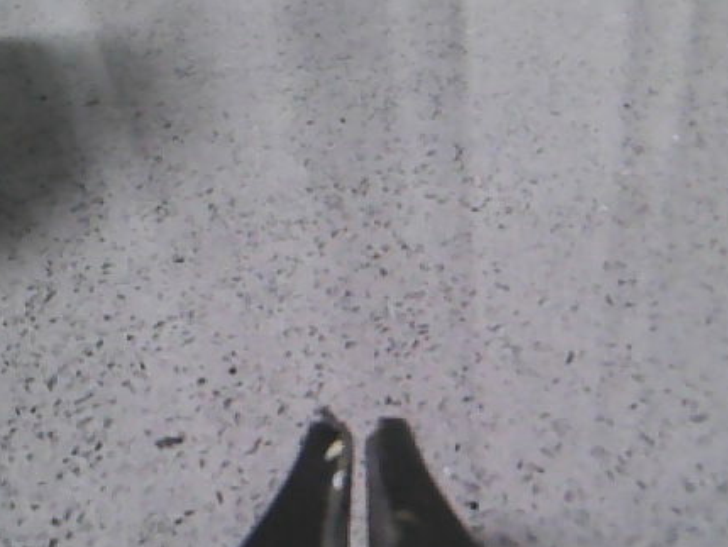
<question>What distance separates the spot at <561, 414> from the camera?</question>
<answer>172 mm</answer>
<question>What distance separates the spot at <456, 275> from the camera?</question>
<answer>210 mm</answer>
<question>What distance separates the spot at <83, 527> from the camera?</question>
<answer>161 mm</answer>
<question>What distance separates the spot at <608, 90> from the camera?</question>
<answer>279 mm</answer>
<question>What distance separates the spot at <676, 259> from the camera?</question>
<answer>206 mm</answer>
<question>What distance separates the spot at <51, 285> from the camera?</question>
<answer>224 mm</answer>
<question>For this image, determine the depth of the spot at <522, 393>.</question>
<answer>177 mm</answer>
